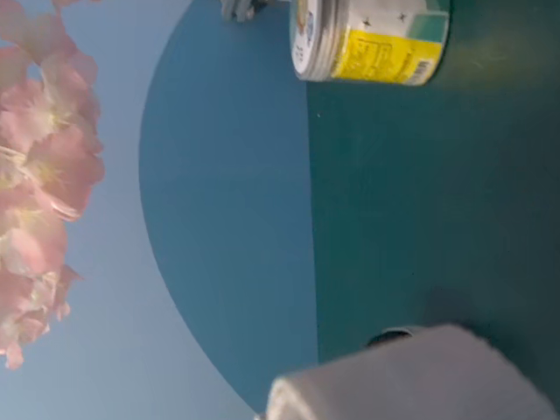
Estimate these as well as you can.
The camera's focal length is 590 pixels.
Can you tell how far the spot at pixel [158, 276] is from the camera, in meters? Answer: ~0.722 m.
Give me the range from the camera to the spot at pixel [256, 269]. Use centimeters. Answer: ~74.3 cm.
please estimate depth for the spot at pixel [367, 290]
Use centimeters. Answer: ~50.6 cm.
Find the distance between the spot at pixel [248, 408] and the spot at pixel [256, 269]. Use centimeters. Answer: ~16.3 cm.
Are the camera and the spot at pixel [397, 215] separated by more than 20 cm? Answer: Yes.
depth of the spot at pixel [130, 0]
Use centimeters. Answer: ~75.0 cm.
